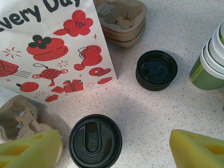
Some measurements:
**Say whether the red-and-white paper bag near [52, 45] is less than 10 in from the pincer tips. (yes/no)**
Yes.

